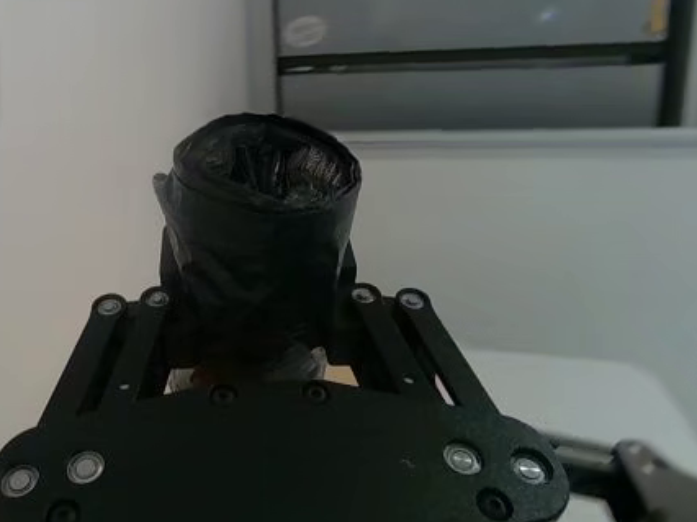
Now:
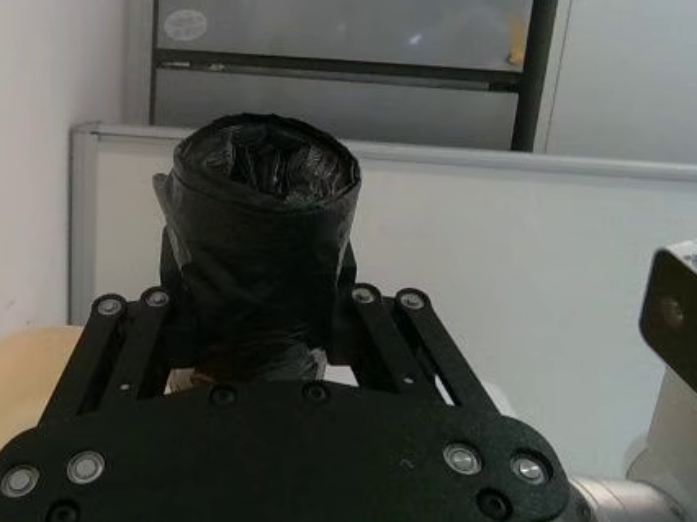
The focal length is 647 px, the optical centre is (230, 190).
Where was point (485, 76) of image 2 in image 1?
[621, 49]
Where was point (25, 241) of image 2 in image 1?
hidden
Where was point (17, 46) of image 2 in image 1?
[156, 73]
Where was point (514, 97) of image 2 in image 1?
[658, 68]
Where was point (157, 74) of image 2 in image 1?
[282, 81]
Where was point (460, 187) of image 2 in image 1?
[598, 168]
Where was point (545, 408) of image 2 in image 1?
out of view
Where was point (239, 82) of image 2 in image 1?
[362, 81]
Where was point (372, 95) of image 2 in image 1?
[499, 81]
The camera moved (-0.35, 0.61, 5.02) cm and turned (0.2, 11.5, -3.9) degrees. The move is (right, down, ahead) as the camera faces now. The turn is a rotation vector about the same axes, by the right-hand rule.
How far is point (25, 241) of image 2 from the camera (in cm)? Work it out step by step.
Same point in image 1: hidden, so can't triangulate
Estimated depth ~ 75.1 cm
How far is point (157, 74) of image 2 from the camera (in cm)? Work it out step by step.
Same point in image 1: (282, 81)
Lens distortion: small
With the camera's turn undone = (282, 81) rotated by (-0.2, -11.5, 3.9) degrees = (159, 82)
Disparity in y = 82 - 74 = 8 px, too small to triangulate
Estimated depth ~ 114.1 cm
